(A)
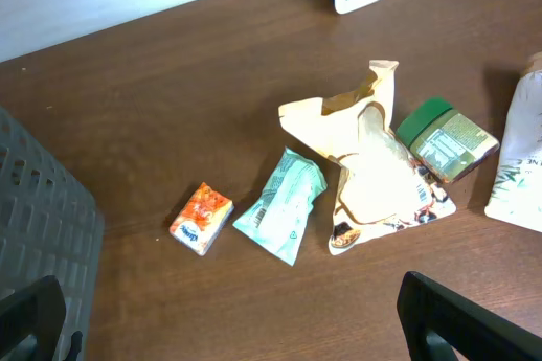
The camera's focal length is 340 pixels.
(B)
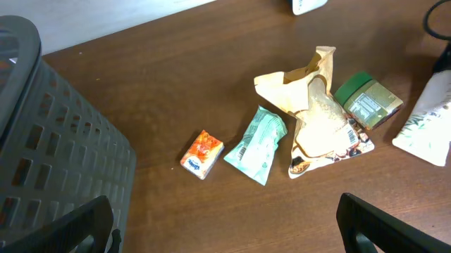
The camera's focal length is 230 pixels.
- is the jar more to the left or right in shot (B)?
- Right.
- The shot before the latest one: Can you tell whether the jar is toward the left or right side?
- Right.
